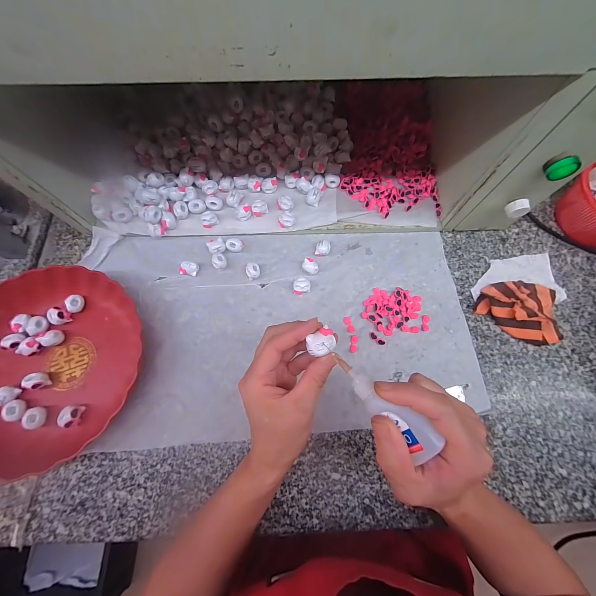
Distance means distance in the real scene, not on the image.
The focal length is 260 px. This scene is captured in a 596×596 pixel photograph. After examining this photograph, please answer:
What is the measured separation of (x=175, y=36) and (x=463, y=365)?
1.487 feet

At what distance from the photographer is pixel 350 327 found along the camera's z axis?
373mm

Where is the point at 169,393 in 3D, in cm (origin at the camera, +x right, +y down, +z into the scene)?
(-17.1, 12.8, 34.7)

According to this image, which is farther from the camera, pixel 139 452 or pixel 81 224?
pixel 81 224

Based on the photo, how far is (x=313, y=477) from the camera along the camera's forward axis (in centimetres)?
32.0

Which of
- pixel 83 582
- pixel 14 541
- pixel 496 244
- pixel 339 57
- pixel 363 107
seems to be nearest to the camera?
pixel 339 57

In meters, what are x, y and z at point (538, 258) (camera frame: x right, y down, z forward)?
(0.377, -0.062, 0.407)

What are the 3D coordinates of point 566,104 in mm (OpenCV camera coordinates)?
(241, -174, 233)

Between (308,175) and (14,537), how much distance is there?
1.987ft

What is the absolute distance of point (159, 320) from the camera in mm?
379

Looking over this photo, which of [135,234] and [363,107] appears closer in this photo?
[135,234]

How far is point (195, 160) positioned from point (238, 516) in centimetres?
45.9

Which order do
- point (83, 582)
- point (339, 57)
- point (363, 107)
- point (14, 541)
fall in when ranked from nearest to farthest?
1. point (339, 57)
2. point (14, 541)
3. point (363, 107)
4. point (83, 582)

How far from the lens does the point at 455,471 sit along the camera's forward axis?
0.541 feet

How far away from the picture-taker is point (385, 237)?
0.424 metres

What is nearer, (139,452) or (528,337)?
(139,452)

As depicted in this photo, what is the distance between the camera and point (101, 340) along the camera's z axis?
365 mm

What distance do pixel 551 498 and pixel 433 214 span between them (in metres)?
0.399

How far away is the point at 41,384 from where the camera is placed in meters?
0.338

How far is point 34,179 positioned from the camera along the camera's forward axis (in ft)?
1.039

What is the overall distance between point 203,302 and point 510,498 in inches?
18.44

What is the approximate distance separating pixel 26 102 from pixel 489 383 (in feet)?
2.199

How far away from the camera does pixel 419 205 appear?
41.6cm
